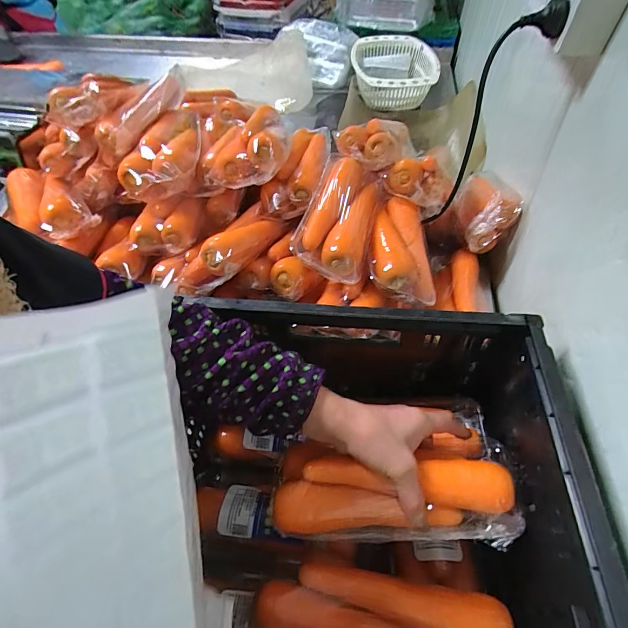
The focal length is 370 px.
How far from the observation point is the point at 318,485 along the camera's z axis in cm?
35.0

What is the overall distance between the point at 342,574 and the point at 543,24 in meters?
0.635

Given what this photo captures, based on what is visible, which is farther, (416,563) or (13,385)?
(416,563)

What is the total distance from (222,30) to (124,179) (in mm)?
2077

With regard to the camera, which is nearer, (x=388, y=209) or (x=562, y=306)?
(x=562, y=306)

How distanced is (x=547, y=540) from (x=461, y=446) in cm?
17.1

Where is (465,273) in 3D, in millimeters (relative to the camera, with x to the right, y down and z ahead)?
(214, -57, 521)

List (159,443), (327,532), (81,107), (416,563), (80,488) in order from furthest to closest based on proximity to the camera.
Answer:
(81,107) > (416,563) > (327,532) > (159,443) > (80,488)

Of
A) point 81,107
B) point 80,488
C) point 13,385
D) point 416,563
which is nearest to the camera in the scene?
point 13,385

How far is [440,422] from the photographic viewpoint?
0.358m

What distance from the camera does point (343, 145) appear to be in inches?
21.04

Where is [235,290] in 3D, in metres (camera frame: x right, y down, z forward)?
(-0.100, -0.030, 0.466)

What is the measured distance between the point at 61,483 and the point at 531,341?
1.283 ft

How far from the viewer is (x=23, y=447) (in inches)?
3.90

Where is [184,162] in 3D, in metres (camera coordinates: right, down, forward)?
(-0.171, -0.200, 0.484)

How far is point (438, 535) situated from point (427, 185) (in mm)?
428

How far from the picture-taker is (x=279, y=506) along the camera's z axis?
1.128 ft

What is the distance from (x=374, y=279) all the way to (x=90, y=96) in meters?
0.435

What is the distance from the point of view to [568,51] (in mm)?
427

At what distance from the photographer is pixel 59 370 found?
10.5 cm

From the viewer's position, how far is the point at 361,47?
1.078 meters

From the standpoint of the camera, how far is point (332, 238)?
44.6 cm

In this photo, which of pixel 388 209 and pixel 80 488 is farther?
pixel 388 209
